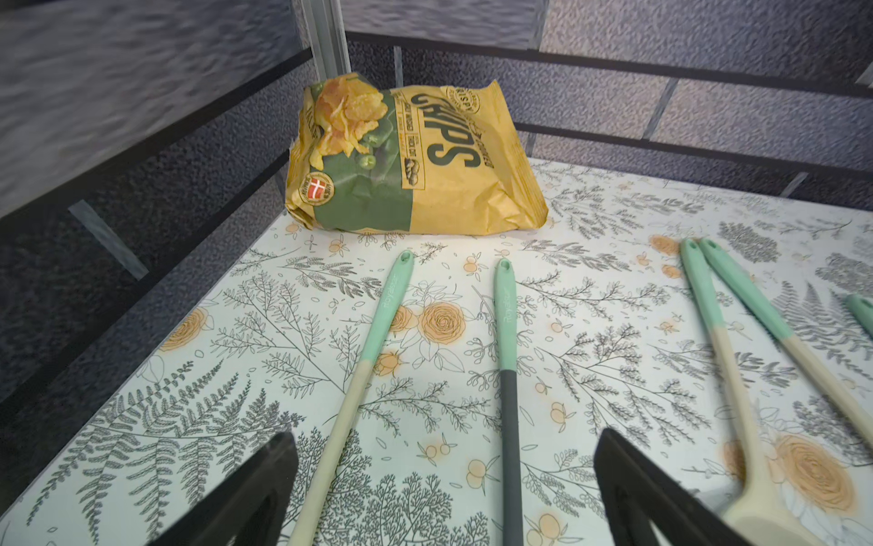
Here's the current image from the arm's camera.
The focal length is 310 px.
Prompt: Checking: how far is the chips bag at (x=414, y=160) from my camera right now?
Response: 11.0 inches

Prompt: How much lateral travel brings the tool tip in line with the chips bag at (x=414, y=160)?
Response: 0.9 inches to the left

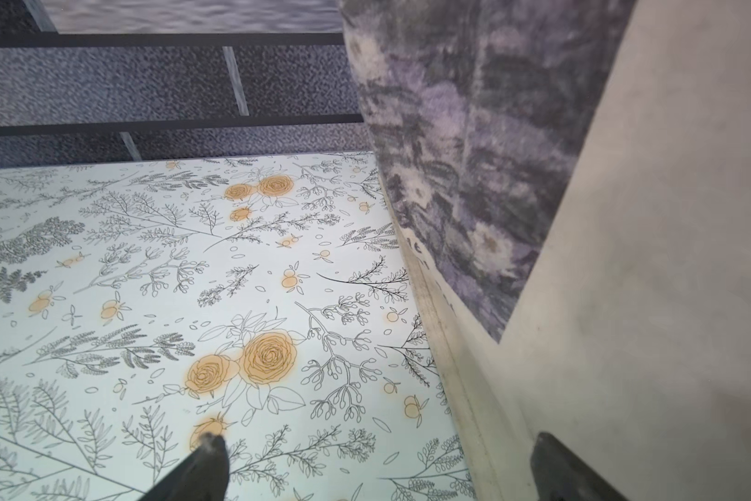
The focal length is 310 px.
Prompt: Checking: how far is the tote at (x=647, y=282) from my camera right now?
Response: 3.0 inches

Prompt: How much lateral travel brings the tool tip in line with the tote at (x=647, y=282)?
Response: 2.6 inches to the right

